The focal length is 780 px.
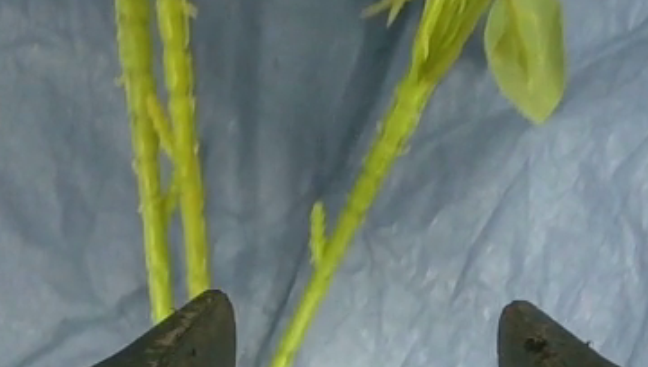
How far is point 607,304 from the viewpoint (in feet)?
0.678

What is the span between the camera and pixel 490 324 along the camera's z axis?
20.5 centimetres

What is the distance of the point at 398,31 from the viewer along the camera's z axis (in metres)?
0.183

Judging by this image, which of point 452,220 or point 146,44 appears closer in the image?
point 146,44

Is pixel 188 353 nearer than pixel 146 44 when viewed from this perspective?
Yes

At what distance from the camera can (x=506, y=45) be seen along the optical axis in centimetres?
16.0

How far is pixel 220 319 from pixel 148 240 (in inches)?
2.16

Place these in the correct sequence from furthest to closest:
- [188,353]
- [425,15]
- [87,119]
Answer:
[87,119] → [425,15] → [188,353]

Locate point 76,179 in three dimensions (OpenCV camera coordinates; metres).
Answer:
(-0.057, -0.001, 0.185)

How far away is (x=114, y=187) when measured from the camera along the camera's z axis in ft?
0.610

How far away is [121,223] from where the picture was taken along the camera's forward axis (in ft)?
0.618

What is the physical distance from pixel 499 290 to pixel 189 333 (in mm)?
107

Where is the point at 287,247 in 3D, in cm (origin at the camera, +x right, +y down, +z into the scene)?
(-0.9, 1.6, 19.4)

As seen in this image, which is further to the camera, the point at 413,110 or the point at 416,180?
the point at 416,180

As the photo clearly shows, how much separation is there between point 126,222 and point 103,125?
0.024 m

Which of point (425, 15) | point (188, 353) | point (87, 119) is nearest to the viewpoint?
point (188, 353)

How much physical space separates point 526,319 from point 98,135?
10.8 centimetres

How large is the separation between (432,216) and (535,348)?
8.8 centimetres

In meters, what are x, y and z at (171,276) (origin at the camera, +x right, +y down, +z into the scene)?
(-0.036, 0.022, 0.189)

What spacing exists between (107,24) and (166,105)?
22 millimetres

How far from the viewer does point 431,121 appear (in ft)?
0.625

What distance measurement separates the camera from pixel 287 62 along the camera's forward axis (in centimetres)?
18.3

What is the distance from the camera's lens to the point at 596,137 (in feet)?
0.640
